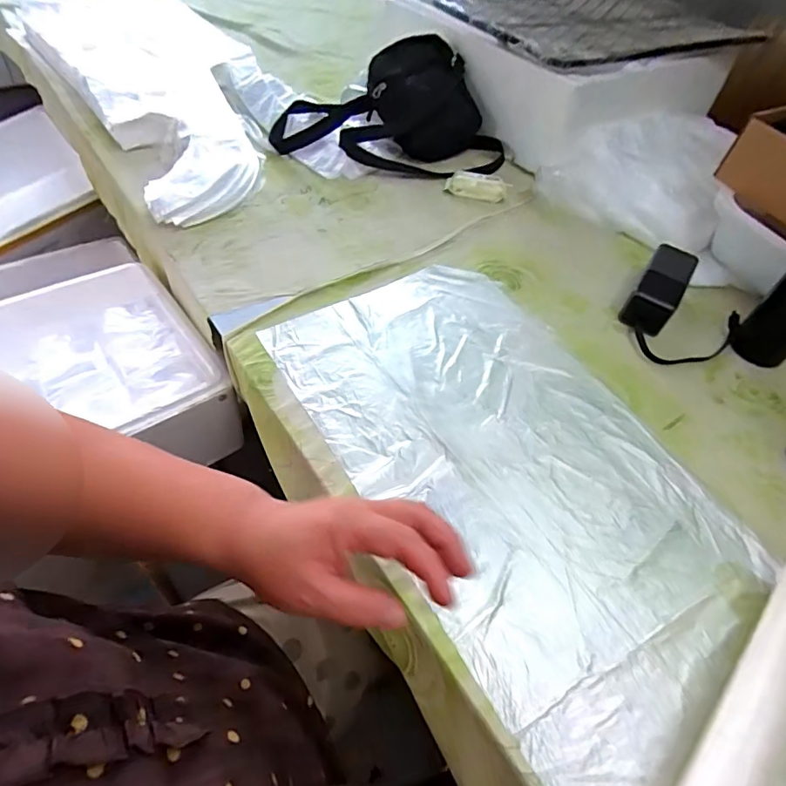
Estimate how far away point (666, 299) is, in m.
0.594
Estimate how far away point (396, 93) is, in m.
0.739
